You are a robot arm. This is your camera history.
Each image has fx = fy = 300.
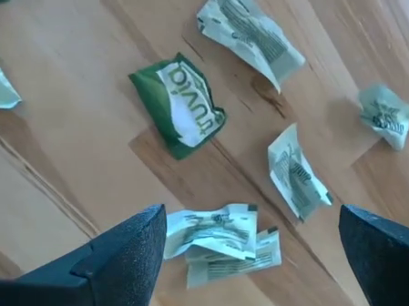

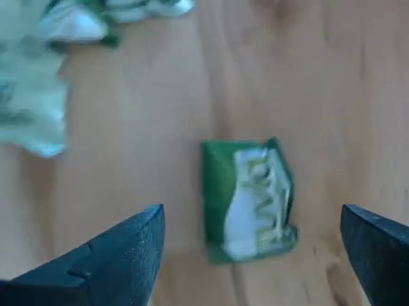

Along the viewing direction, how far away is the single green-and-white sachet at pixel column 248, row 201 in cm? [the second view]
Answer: Approx. 11.5 centimetres
